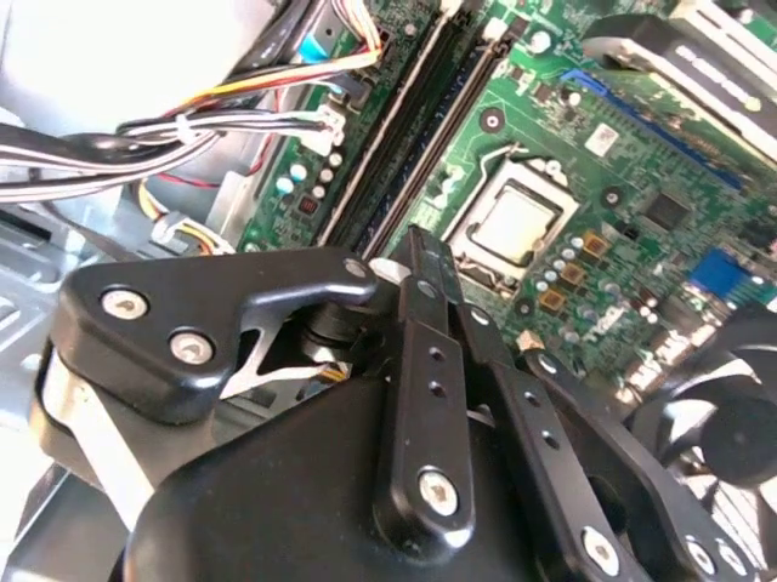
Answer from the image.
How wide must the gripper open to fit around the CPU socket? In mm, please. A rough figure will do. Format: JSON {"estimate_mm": 68}
